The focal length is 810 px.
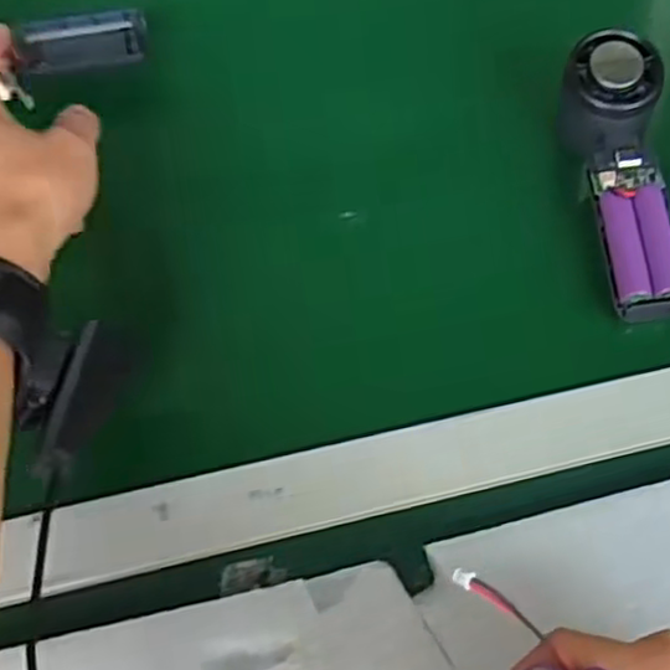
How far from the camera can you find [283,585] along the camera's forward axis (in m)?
0.368

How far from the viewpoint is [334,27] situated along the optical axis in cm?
66.3

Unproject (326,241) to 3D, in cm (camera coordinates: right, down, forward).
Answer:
(-0.1, -7.5, 69.5)

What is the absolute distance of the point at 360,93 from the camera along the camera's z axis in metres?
0.677

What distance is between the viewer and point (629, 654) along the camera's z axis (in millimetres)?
265

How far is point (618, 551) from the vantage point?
349mm

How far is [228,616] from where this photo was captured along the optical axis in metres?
0.363

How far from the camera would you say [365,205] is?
2.274ft

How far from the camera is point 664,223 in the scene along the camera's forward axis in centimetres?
41.9

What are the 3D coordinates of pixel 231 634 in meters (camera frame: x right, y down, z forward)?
(-0.043, 0.133, 0.359)

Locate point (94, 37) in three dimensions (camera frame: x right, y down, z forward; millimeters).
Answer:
(-139, -178, 552)

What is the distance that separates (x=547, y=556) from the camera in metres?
0.355

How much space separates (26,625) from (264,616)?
9.1 centimetres
